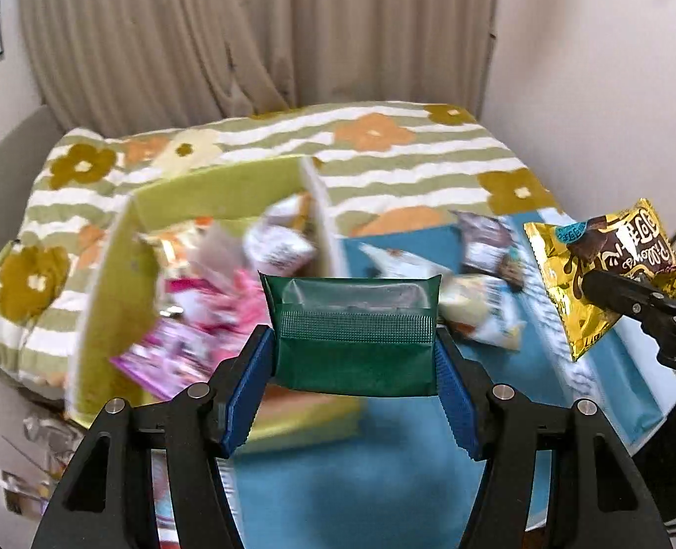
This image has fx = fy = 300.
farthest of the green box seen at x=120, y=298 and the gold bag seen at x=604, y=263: The green box.
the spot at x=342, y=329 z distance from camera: 11.4 centimetres.
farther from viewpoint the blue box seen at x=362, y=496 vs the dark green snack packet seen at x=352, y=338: The blue box.
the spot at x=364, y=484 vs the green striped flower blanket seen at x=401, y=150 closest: The spot at x=364, y=484.
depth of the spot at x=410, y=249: 41.2 centimetres.
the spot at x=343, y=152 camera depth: 90.4 centimetres.
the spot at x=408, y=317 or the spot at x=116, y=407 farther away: The spot at x=408, y=317.
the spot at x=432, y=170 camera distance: 83.7 centimetres.
